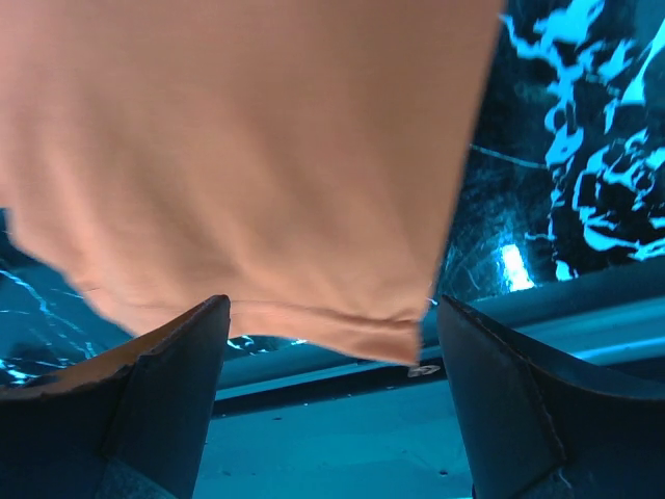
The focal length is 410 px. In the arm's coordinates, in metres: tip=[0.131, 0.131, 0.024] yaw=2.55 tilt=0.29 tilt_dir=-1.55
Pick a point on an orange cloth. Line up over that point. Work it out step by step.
Orange cloth: pixel (262, 153)
Where the gripper would land: (339, 277)
Offset right in the image ≈ -0.025 m
Offset up in the image ≈ 0.051 m
Image right, in the arm's axes = (cos(yaw), sin(yaw)) = (cos(2.55), sin(2.55)) = (-0.830, 0.558)
Image up, in the arm's axes = (-sin(yaw), cos(yaw)) = (-0.558, -0.830)
Move = offset right * image right + offset up * image up = -0.025 * (-0.830, 0.558) + 0.051 * (-0.558, -0.830) = (-0.008, -0.056) m
Target = tip + move = (0.131, 0.131) + (-0.008, -0.056) = (0.123, 0.075) m
Distance to move = sqrt((-0.008)^2 + (-0.056)^2) = 0.057 m
Lined up before the move (within 0.02 m)? 0.057 >= 0.02, so no
